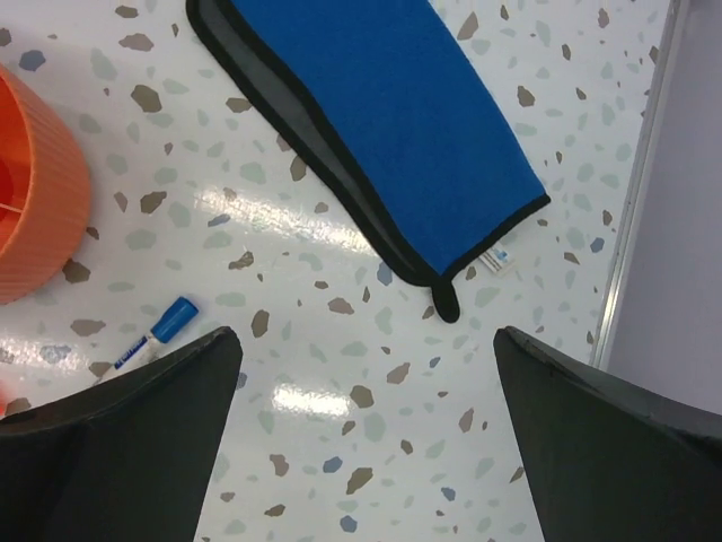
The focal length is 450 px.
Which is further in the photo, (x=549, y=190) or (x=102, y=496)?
(x=549, y=190)

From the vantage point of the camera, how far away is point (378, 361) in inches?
13.92

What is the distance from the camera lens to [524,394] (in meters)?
0.121

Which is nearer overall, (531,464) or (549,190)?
(531,464)

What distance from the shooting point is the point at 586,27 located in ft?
1.271

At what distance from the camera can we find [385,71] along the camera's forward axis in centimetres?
33.7

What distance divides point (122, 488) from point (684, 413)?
0.099 meters

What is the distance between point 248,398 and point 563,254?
29.1 centimetres

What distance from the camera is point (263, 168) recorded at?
0.326 meters

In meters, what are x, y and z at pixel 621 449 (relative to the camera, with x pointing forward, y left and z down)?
(0.074, -0.042, 0.029)

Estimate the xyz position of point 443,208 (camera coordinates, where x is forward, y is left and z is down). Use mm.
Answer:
(350, -58, -55)

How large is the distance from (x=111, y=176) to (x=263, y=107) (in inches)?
4.54

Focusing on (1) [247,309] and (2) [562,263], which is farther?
(2) [562,263]

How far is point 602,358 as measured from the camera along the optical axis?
0.421 m

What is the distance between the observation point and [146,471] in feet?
0.286

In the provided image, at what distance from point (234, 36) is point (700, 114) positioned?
1.372 ft

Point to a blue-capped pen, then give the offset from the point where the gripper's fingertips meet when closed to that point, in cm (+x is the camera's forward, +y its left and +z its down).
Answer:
(159,332), offset (15.1, 14.1, 1.9)

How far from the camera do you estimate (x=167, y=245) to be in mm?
312
